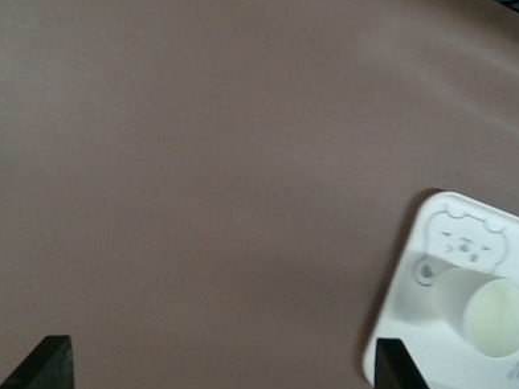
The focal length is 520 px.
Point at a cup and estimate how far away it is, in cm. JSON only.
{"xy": [491, 310], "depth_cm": 46.0}
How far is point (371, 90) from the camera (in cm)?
51.8
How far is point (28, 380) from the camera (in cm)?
12.2
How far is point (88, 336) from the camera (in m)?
0.487
